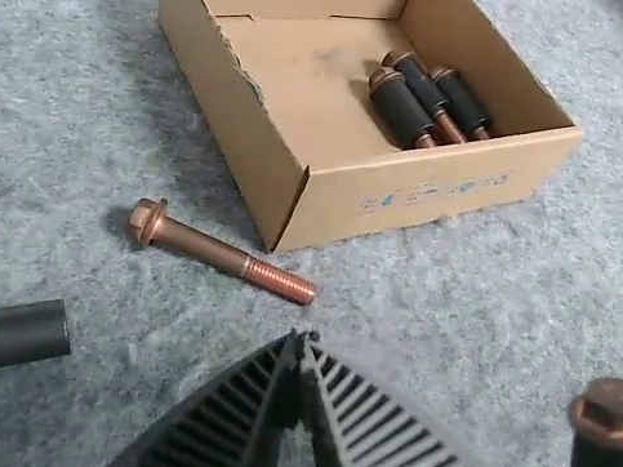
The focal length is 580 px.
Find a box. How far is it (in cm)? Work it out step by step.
Position in the image: (277, 32)
Opposite edges: (200, 105), (507, 42)
Apparent size = sqrt((507 - 200)^2 + (105 - 42)^2) = 313 px
Physical size: about 16.1 cm
Depth = focal length * physical size / apparent size = 580 * 16.1 / 313 = 29.8 cm
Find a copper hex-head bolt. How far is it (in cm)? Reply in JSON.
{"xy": [613, 419], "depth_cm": 13.3}
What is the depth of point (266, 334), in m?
0.215
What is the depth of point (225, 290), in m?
0.220
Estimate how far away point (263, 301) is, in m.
0.223
